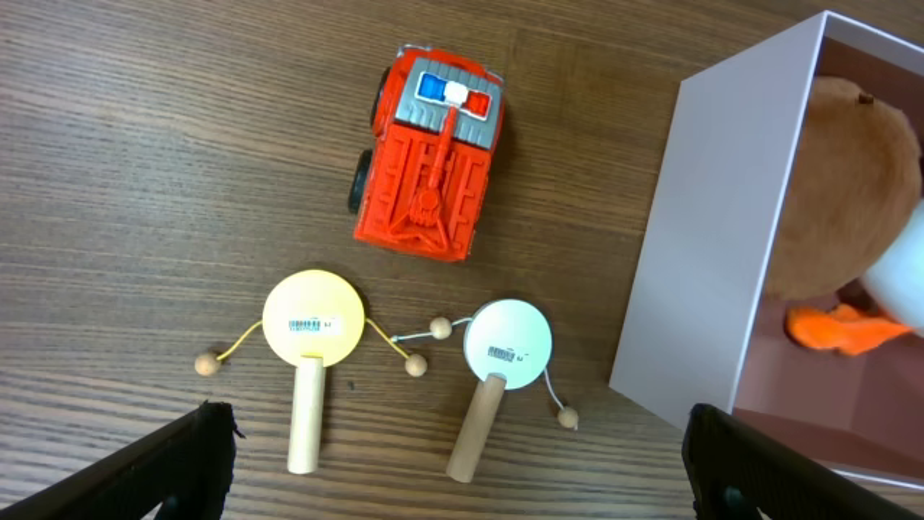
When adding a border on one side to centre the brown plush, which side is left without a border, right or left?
left
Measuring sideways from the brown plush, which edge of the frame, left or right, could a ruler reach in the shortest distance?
right
